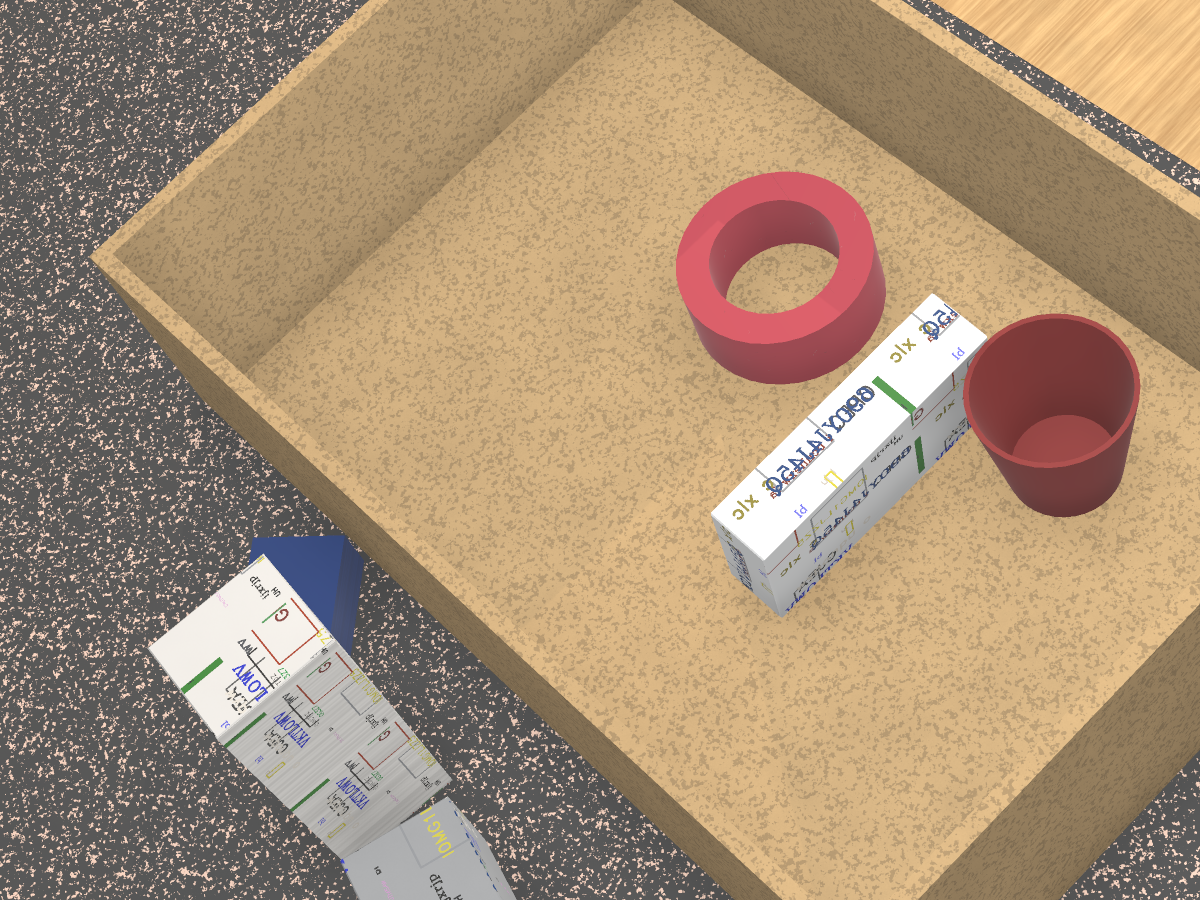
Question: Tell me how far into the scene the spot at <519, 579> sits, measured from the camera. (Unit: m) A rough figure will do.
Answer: approximately 1.5m

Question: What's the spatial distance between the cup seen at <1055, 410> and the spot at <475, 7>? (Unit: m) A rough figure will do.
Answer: approximately 0.4m

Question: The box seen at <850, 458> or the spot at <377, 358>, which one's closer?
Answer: the box seen at <850, 458>

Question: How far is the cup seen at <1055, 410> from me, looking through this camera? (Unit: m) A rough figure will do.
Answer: approximately 1.4m

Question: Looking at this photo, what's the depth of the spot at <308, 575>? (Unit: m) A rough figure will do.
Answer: approximately 1.5m

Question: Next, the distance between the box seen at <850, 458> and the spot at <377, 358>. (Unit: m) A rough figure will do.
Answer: approximately 0.3m

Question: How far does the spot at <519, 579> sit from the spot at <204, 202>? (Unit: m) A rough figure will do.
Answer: approximately 0.3m

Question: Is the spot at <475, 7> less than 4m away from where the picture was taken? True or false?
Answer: true

